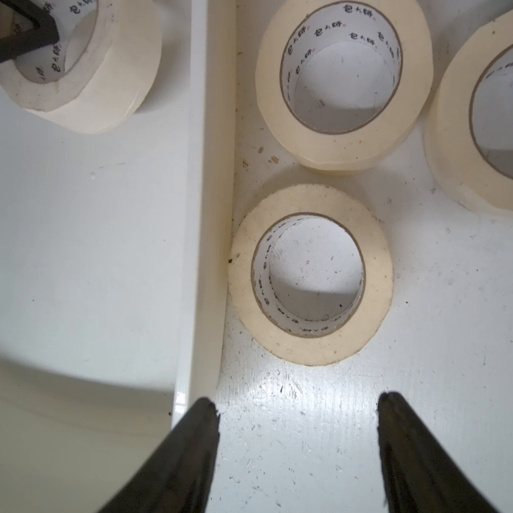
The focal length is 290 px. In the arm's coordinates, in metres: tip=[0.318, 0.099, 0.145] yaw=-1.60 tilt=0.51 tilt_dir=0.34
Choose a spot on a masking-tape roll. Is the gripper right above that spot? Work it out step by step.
Masking-tape roll: at (344, 56)
Where the gripper would land: (327, 334)
Offset right in the picture ≈ 0.009 m
Offset up in the picture ≈ 0.194 m
Picture right, in the arm's axes = (cos(yaw), sin(yaw)) = (cos(-1.60), sin(-1.60)) = (-0.029, -1.000)
Picture up, in the arm's axes = (-sin(yaw), cos(yaw)) = (1.000, -0.029)
Move = offset right × picture right + offset up × picture up = 0.009 × (-0.029, -1.000) + 0.194 × (1.000, -0.029) = (0.194, -0.015) m
New position = tip + move = (0.318, 0.099) + (0.194, -0.015) = (0.512, 0.084) m
Distance to move = √(0.194² + (-0.015)²) = 0.195 m
Lined up (within 0.02 m)? 0.195 ≥ 0.02, so no
